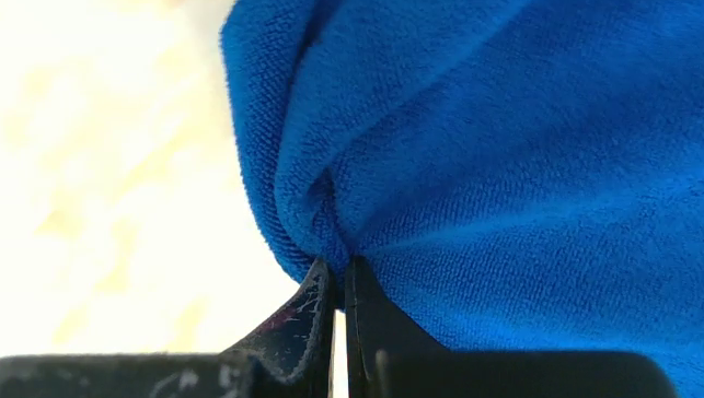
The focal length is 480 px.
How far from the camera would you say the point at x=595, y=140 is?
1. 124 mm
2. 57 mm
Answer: 1
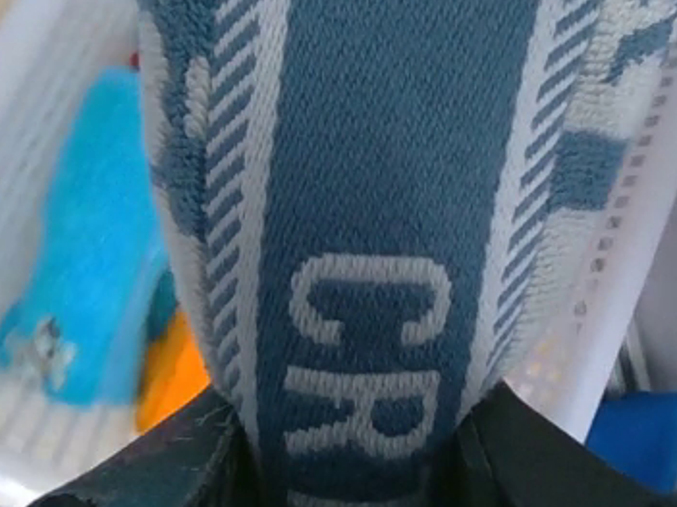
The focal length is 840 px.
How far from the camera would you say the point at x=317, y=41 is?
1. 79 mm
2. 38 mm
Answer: 1
